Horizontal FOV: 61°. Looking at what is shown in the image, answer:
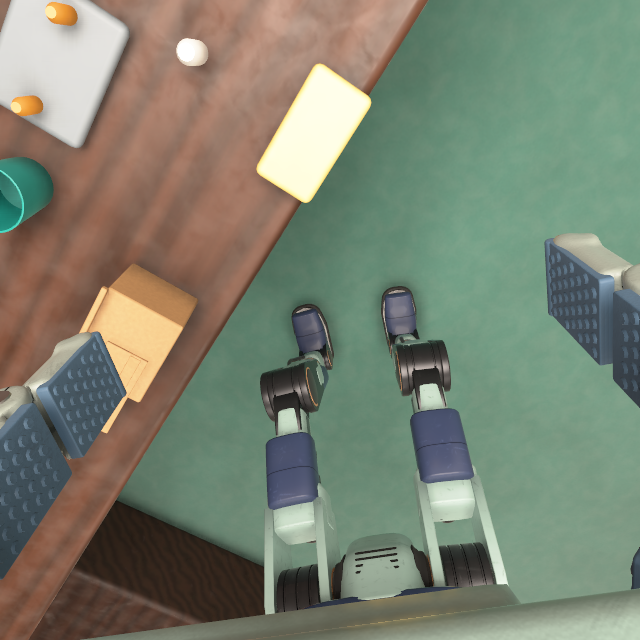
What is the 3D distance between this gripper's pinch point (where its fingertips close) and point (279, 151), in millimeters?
445

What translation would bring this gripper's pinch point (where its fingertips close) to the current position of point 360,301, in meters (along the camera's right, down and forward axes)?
(0.110, -0.051, 1.307)

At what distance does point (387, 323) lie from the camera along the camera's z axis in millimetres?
1433

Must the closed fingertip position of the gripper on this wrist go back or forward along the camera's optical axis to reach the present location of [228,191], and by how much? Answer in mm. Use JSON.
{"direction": "forward", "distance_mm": 446}

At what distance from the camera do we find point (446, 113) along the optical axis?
126.8 centimetres

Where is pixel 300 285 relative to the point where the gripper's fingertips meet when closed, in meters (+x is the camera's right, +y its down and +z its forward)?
(-0.053, -0.093, 1.290)

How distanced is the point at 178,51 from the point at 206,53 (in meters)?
0.041

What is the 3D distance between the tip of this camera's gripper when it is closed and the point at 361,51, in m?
0.472

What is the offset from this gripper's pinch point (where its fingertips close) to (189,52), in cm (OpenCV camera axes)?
(-12.4, -25.5, 34.5)

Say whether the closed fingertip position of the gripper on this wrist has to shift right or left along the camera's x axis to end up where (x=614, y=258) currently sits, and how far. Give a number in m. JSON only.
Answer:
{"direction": "right", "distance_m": 0.074}

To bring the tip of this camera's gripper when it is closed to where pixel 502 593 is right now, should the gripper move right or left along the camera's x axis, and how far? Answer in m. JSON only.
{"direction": "right", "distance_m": 0.017}

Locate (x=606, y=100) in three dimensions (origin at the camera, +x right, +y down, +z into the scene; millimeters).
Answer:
(661, -506, 1250)

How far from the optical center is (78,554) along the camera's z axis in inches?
34.37

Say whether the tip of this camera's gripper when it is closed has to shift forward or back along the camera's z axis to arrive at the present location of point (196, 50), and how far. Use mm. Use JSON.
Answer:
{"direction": "forward", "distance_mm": 347}

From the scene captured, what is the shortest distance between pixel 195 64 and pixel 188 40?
0.071ft

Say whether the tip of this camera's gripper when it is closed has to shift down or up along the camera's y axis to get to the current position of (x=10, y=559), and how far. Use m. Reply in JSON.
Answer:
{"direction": "down", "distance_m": 0.053}

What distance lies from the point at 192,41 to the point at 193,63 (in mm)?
19

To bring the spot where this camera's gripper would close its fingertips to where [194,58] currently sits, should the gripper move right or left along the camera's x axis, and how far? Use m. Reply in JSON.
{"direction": "left", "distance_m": 0.120}

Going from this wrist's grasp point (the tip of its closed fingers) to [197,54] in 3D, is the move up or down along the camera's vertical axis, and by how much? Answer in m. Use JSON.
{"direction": "up", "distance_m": 0.255}

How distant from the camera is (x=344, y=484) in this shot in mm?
1755
